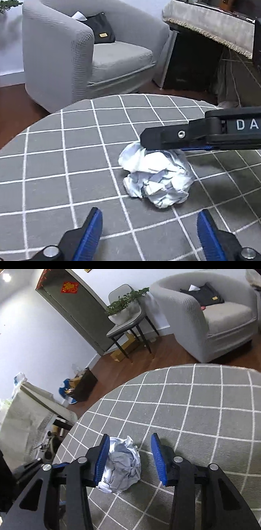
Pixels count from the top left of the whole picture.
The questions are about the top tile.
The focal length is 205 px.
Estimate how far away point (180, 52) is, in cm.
131.9
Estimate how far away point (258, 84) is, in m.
1.194
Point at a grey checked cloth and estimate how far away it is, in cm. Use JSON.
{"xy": [43, 180], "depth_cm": 16.2}
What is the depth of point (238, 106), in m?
1.400
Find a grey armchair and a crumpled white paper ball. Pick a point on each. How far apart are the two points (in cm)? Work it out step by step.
Grey armchair: pixel (91, 49), depth ≈ 63.7 cm
Crumpled white paper ball: pixel (157, 176), depth ≈ 15.1 cm
Offset across the image ≈ 46.1 cm
Depth offset = 63.7 - 15.1 = 48.6 cm
Distance = √(offset across the image² + depth offset²) = √(46.1² + 48.6²) = 67.0 cm
